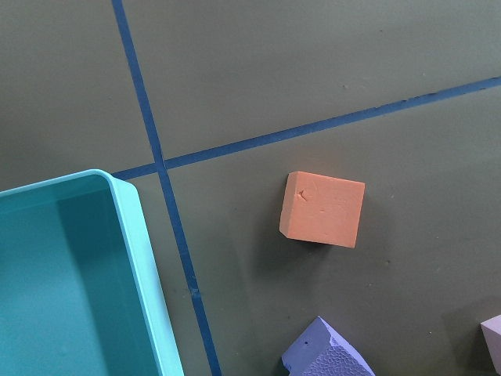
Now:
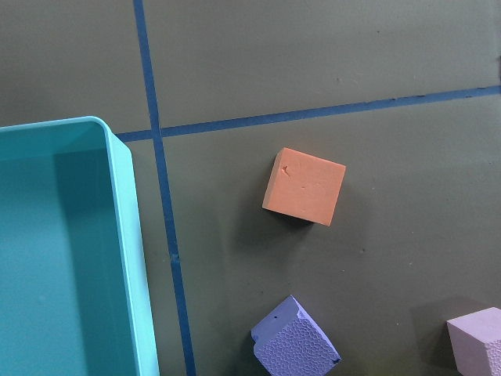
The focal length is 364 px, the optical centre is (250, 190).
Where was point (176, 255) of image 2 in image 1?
[196, 290]
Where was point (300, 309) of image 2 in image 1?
[331, 335]
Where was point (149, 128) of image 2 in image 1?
[153, 161]
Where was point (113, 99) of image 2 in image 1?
[111, 135]
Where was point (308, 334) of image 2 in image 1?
[343, 361]
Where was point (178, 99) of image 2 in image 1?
[179, 128]
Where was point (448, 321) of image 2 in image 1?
[482, 323]
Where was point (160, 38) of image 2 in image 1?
[153, 65]
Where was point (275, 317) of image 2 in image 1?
[306, 343]
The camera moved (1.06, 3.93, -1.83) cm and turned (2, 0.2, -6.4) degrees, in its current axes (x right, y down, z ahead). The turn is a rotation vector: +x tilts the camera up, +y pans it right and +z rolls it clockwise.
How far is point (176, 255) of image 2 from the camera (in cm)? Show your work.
Match in image 1: (196, 290)
Lens distortion: small
Corrected for the turn = (196, 290) rotated by (-2, -0.2, 6.4) degrees = (183, 297)
Disparity in y = 297 - 255 = 42 px
Pixels from centre = 297 - 190 = 107 px
Depth = (focal length * move down - pixels from centre * move ahead) / disparity = (364 * 3.93 - 107 * (-1.83)) / 42 = (1430.52 - (-195.81)) / 42 = 1626.33 / 42 = 38.7 cm
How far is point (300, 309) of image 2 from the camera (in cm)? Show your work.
Match in image 1: (331, 335)
Lens distortion: small
Corrected for the turn = (331, 335) rotated by (-2, -0.2, 6.4) degrees = (313, 358)
Disparity in y = 358 - 309 = 49 px
Pixels from centre = 358 - 190 = 168 px
Depth = (focal length * move down - pixels from centre * move ahead) / disparity = (364 * 3.93 - 168 * (-1.83)) / 49 = (1430.52 - (-307.44)) / 49 = 1737.96 / 49 = 35.5 cm
